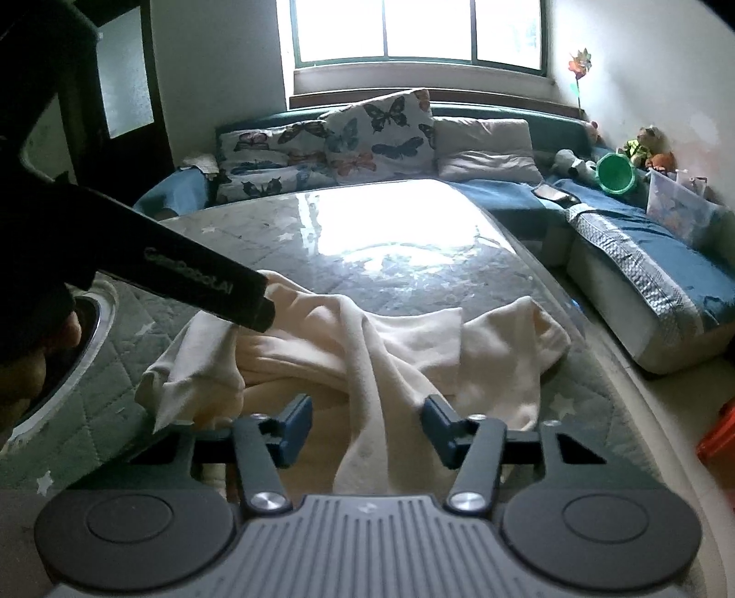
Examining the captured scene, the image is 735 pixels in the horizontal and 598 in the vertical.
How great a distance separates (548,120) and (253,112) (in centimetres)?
176.8

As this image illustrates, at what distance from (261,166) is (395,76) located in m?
1.310

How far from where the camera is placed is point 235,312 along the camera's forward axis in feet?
0.425

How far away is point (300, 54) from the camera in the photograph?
1954mm

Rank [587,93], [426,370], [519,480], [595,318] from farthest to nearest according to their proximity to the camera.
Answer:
[587,93] > [595,318] > [426,370] > [519,480]

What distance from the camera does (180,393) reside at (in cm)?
13.0

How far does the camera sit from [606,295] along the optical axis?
1.141 m

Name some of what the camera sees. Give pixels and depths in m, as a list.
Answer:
- cream garment (368, 350): 0.169 m

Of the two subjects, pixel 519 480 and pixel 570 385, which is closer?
pixel 519 480

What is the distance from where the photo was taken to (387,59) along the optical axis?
2.025 meters

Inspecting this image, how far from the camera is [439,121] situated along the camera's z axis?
158.2cm

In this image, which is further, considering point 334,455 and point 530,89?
point 530,89

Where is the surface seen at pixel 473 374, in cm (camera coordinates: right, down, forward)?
(6.9, 3.6, 21.5)

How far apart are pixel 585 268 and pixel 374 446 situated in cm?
150.5

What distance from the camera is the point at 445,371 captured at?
19.8 centimetres

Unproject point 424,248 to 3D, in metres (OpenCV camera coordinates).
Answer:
(0.060, -0.077, 0.361)

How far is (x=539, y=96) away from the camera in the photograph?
206.1cm

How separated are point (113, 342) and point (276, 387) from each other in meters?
0.235
